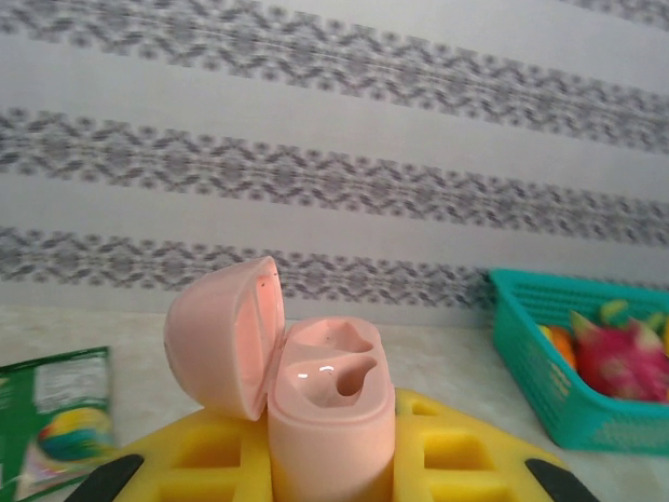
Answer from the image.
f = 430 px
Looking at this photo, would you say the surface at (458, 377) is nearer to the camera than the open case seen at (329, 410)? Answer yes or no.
no
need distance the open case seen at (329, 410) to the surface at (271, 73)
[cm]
44.1 centimetres
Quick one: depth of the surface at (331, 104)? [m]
0.470 metres
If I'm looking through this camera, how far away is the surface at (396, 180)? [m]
0.527 metres
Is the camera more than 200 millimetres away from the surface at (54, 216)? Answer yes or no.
yes
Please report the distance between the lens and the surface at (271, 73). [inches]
17.5 inches
